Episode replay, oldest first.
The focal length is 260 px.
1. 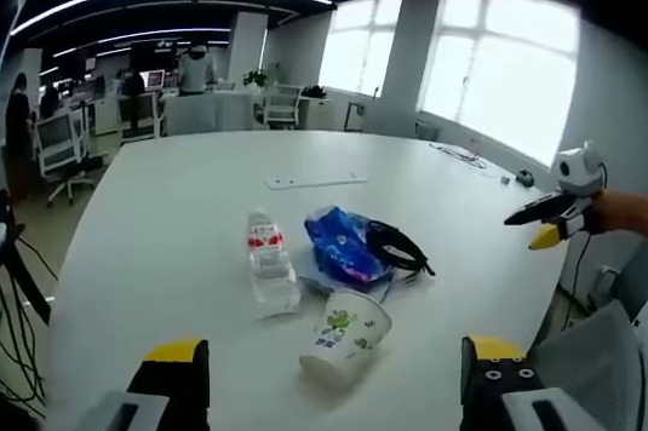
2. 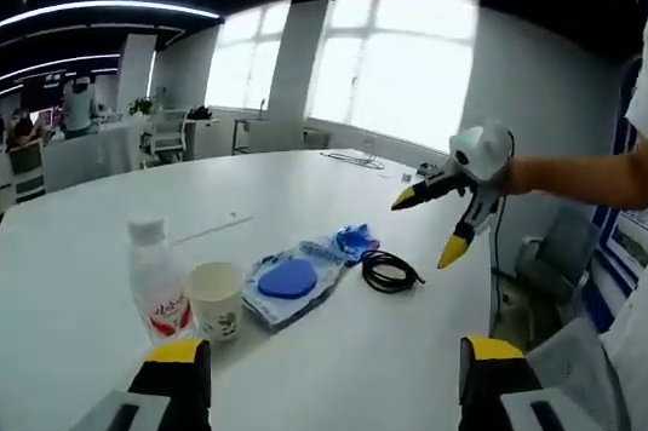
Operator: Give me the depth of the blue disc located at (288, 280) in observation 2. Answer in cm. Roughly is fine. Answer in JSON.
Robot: {"result_cm": 40}
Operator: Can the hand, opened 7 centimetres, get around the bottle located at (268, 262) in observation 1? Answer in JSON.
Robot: {"result": true}
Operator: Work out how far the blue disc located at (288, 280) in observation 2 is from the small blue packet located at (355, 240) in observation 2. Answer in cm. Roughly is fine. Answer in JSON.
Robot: {"result_cm": 21}
